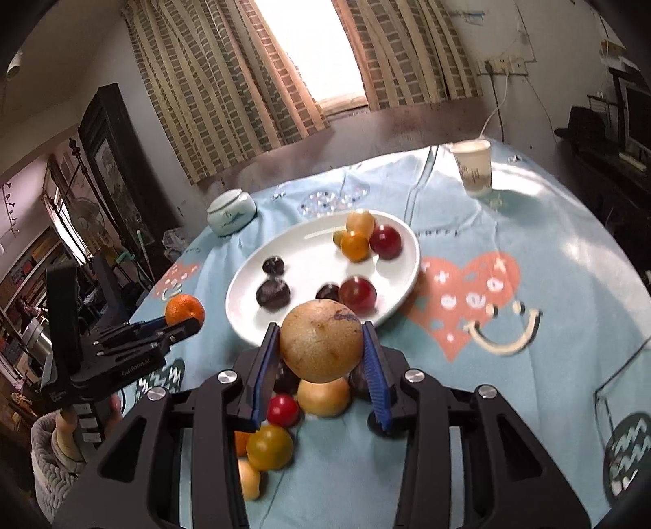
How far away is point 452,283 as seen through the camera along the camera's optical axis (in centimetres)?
24.6

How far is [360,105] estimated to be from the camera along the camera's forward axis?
35.94 inches

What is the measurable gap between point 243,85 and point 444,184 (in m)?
0.918

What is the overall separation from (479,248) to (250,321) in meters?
0.300

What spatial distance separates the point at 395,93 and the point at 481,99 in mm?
399

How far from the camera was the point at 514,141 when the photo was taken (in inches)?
30.16

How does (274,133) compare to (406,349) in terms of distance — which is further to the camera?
(274,133)

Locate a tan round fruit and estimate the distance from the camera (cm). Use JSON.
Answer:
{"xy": [322, 341], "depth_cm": 10.1}

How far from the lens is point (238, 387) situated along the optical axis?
71 millimetres

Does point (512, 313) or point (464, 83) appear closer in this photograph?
point (512, 313)

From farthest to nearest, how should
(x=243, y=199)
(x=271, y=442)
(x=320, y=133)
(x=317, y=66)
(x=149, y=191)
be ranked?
1. (x=149, y=191)
2. (x=320, y=133)
3. (x=317, y=66)
4. (x=243, y=199)
5. (x=271, y=442)

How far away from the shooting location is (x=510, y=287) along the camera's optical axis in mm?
204

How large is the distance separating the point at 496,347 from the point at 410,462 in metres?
0.184

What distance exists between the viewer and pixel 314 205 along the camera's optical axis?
1.785 ft

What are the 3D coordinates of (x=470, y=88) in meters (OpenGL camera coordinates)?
(0.552, 0.660, -0.635)

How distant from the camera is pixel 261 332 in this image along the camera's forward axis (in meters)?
0.282

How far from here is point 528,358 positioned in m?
0.145

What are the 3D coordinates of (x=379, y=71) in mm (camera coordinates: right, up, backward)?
(217, 745, -726)
